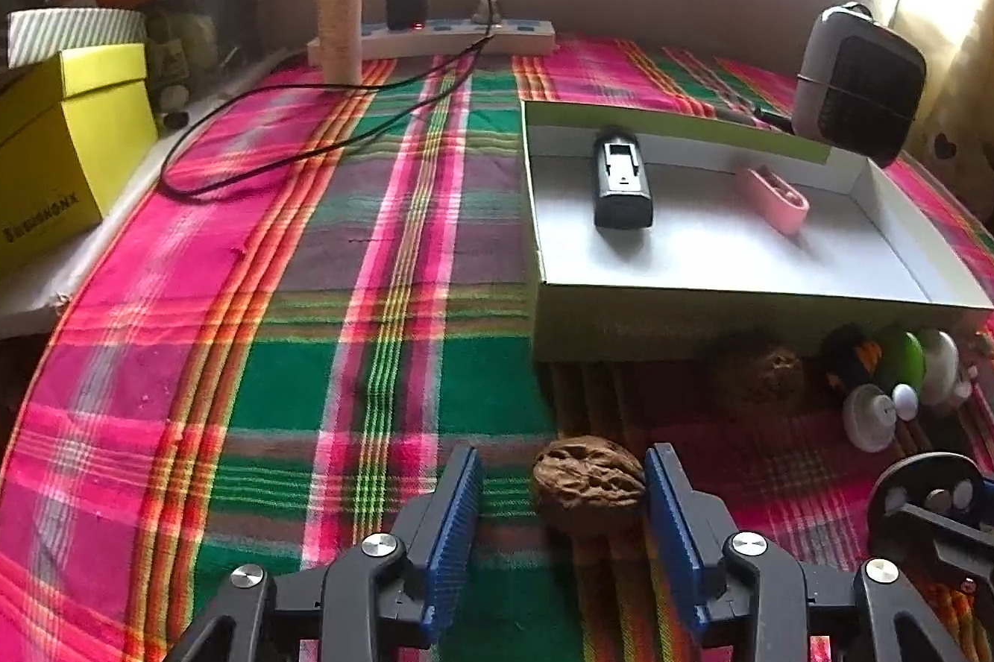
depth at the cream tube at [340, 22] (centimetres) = 26
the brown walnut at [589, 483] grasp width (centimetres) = 3
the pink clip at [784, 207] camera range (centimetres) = 22
